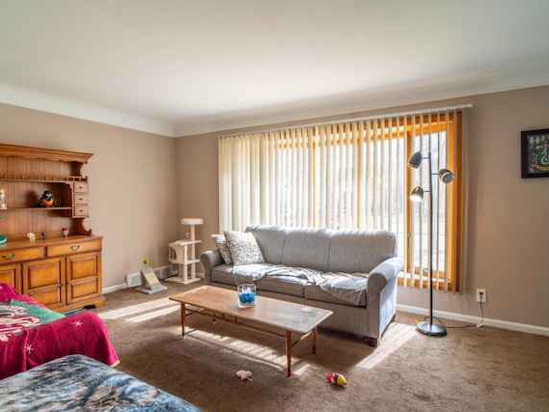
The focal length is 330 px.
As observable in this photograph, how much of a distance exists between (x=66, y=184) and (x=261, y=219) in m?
2.52

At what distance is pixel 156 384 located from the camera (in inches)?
90.0

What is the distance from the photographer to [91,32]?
7.82ft

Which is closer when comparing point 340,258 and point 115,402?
point 115,402

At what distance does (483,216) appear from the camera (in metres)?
3.30

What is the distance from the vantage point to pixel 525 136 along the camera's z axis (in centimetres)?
309

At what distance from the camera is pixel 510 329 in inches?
125

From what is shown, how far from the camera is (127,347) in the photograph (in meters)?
2.84

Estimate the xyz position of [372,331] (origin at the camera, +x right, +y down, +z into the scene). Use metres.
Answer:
(0.85, 1.08, 2.80)

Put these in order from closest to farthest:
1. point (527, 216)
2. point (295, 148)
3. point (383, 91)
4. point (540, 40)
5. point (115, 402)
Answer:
1. point (115, 402)
2. point (540, 40)
3. point (527, 216)
4. point (383, 91)
5. point (295, 148)

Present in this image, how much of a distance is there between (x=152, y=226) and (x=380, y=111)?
377 centimetres

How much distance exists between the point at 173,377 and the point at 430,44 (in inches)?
126

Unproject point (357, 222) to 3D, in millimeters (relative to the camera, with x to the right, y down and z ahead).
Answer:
(996, 196, 3903)

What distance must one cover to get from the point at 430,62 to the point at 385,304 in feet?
7.29

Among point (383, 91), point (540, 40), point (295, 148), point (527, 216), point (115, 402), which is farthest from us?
point (295, 148)

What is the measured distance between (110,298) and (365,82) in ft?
13.3

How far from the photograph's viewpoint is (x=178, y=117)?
4.98 meters

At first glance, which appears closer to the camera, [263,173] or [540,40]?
[540,40]

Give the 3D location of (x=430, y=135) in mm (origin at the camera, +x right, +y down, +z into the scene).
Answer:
(1673, -754, 3476)

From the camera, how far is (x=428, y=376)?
7.73ft

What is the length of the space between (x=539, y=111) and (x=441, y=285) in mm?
1931

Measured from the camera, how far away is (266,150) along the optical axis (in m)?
4.63

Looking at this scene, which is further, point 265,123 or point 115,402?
point 265,123
